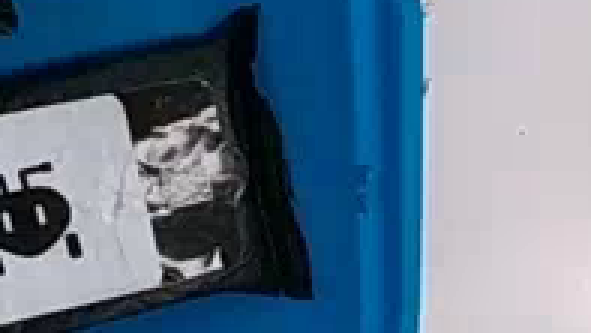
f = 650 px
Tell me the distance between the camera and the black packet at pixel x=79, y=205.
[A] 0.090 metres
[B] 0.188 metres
[B] 0.188 metres
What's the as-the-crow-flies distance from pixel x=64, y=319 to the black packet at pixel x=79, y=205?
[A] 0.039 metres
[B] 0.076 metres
[A] 0.039 metres
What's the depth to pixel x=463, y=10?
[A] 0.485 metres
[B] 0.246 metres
[B] 0.246 metres
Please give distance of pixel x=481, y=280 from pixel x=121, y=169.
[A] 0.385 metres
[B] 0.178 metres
[B] 0.178 metres
